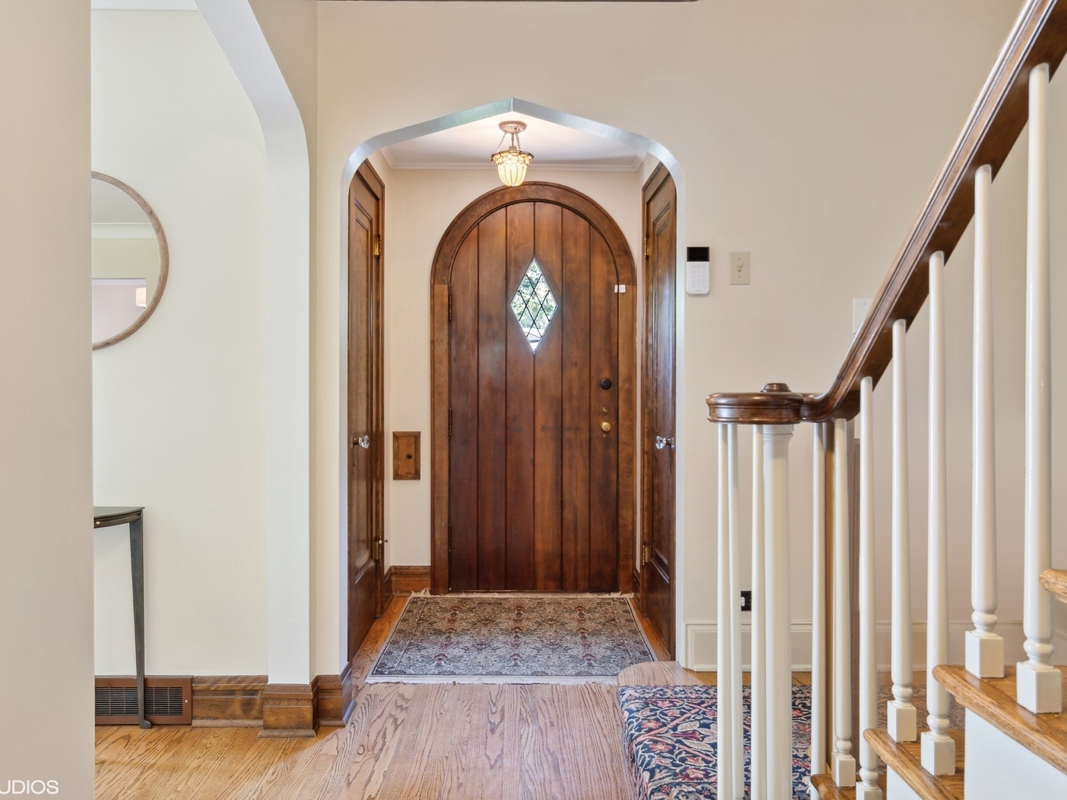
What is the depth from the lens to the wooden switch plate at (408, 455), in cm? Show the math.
Opposite edges: (406, 431), (406, 479)
Physical size across the view ≈ 26.3 cm
Size in the image = 479 - 431 = 48 px
Focal length ≈ 730 px
Depth = focal length × physical size / size in the image = 730 × 26.3 / 48 = 400.0 cm
